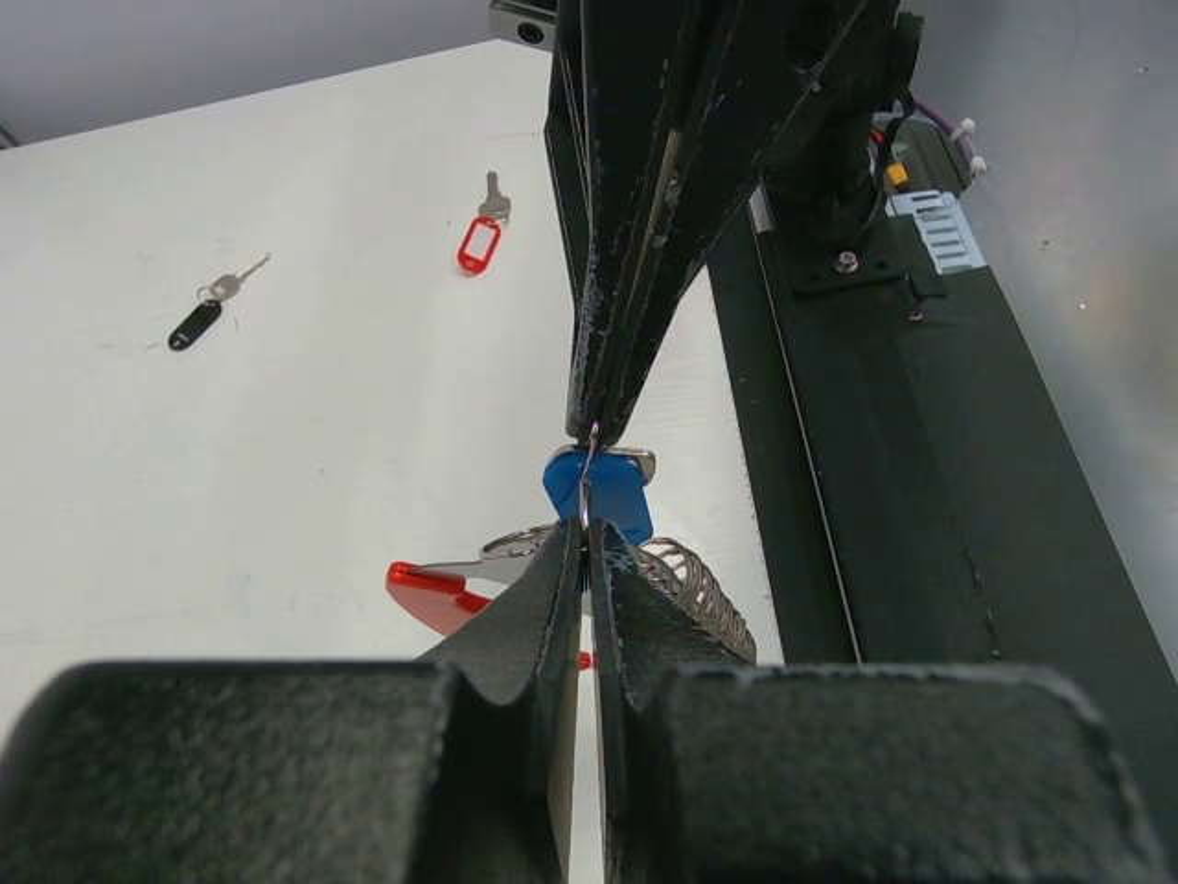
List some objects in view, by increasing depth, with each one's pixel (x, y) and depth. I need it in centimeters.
key with red tag: [479, 245], 51.5 cm
key with black tag: [203, 317], 53.3 cm

